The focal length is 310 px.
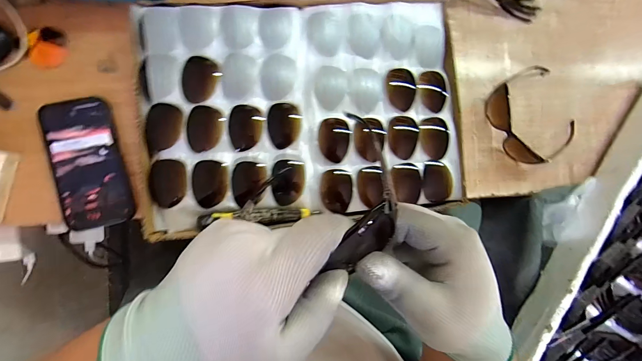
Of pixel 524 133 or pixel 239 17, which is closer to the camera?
pixel 239 17

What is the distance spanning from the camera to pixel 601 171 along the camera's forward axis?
50.3 centimetres

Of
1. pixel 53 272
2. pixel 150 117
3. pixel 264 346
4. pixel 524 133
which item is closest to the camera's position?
pixel 264 346

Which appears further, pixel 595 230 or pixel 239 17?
pixel 595 230

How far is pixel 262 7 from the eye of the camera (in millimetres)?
415

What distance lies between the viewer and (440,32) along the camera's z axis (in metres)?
0.44

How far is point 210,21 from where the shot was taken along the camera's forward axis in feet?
1.30

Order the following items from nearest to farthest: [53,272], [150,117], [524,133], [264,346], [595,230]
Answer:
[264,346], [150,117], [595,230], [524,133], [53,272]

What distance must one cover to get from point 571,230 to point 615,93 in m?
0.28

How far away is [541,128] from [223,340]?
581 millimetres

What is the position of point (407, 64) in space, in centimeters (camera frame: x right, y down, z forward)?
(12.5, -16.8, 44.0)

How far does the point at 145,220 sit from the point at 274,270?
284 mm

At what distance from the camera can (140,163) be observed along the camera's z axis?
38.8 cm

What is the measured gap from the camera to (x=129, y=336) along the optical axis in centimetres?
16.2

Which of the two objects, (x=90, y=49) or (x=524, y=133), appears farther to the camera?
(x=524, y=133)

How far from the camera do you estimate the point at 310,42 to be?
418mm

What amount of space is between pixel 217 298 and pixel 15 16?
472mm

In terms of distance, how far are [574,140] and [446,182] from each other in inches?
11.31

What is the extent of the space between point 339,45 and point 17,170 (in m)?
0.45

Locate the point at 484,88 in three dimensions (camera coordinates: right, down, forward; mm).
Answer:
(268, -151, 502)

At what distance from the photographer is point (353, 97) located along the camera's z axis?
0.42 metres

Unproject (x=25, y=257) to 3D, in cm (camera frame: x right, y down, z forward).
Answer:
(-44.2, 11.6, 45.7)

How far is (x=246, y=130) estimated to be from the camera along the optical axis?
17.23 inches
